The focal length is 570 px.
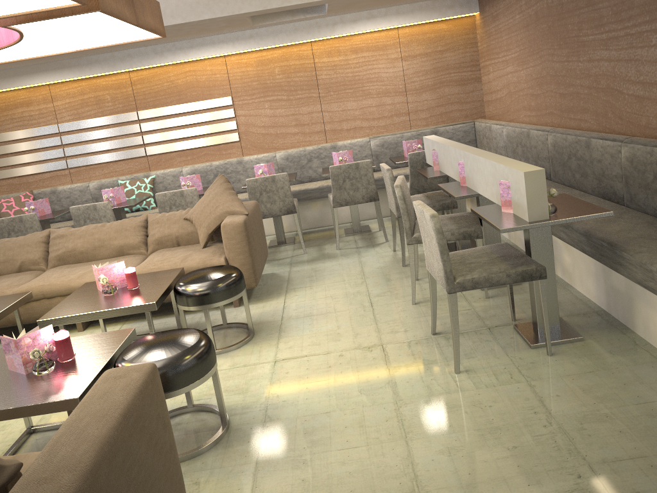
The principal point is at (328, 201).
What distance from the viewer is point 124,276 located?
3.48m

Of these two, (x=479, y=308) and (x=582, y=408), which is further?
(x=479, y=308)

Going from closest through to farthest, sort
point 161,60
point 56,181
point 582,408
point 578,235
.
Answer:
point 582,408
point 578,235
point 161,60
point 56,181

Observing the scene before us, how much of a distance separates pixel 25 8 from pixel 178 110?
397 cm

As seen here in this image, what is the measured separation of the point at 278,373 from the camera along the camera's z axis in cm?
292

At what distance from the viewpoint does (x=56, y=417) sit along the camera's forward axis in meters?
2.84

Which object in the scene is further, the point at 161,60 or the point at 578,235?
the point at 161,60

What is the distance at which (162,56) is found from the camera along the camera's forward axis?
607 cm

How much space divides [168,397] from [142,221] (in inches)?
96.4

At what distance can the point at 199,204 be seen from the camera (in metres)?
4.28

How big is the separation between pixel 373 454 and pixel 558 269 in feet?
6.67

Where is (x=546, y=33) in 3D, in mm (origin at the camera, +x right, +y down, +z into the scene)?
(1701, -1312, 4429)

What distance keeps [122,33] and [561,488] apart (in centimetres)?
315

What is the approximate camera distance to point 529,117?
508cm

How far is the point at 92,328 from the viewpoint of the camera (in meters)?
4.07

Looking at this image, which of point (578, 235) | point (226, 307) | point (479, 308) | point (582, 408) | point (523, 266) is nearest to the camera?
point (582, 408)

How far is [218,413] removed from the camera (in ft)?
8.55

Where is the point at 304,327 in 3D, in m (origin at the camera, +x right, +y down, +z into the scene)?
(-0.15, 0.77, 3.48)

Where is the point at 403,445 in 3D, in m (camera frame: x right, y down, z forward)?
(0.29, 0.94, 2.18)

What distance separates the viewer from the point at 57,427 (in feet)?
8.93

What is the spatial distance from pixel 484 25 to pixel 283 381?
4.54 m

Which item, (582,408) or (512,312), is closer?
(582,408)

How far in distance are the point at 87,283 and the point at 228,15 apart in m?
2.59
